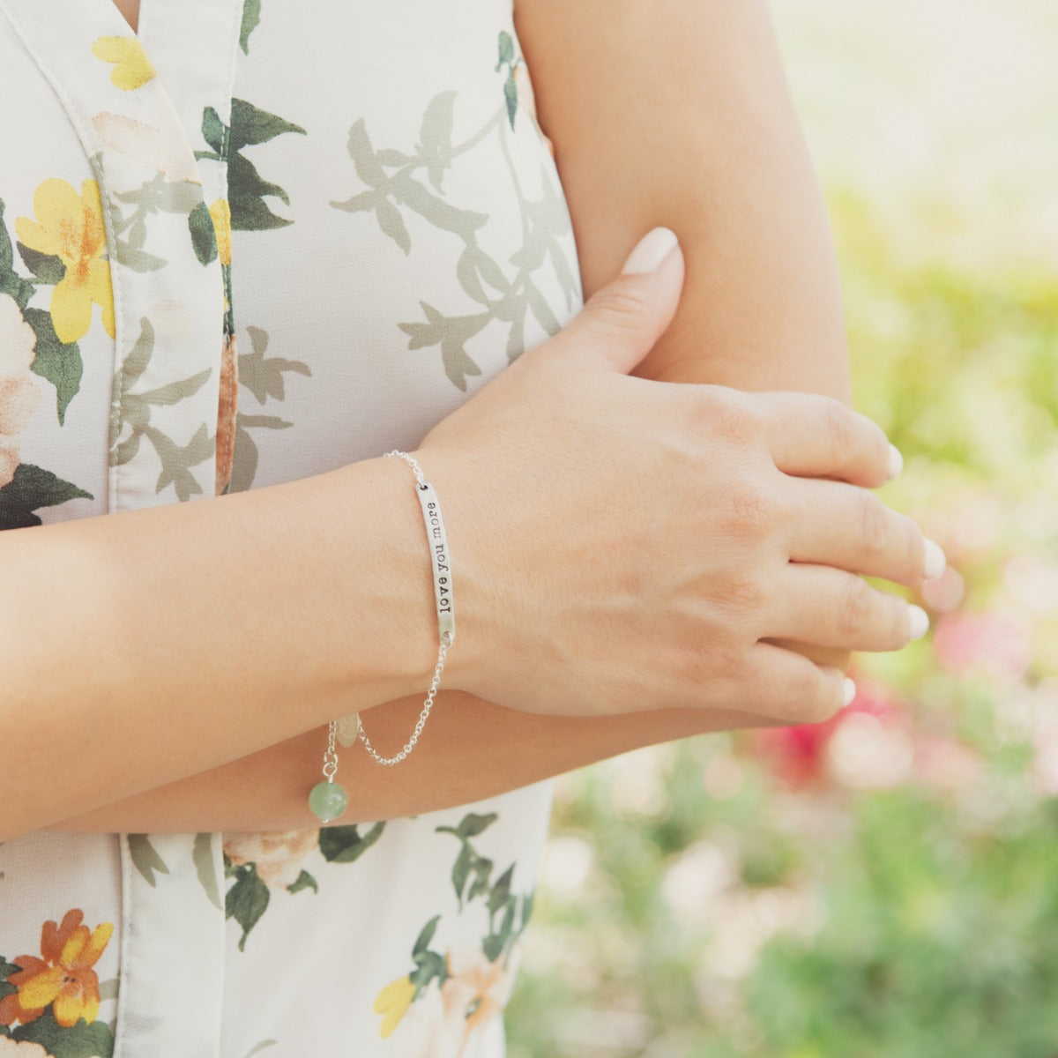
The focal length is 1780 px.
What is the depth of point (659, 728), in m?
0.461
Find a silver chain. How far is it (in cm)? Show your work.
Pixel: (438, 667)
Edges: (397, 763), (416, 461)
Span in the image = √((416 - 397)² + (763 - 461)²) = 303 px
Real span ≈ 7.0 cm
Depth = focal length · real span / span in the image = 1780 · 7.0 / 303 = 41.1 cm
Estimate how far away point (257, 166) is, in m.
0.419
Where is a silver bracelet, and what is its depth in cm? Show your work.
Pixel: (350, 726)
Edges: (328, 821), (435, 494)
Span in the image = √((435 - 328)² + (821 - 494)²) = 344 px
Real span ≈ 7.7 cm
Depth = focal length · real span / span in the image = 1780 · 7.7 / 344 = 39.8 cm
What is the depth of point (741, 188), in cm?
45.7
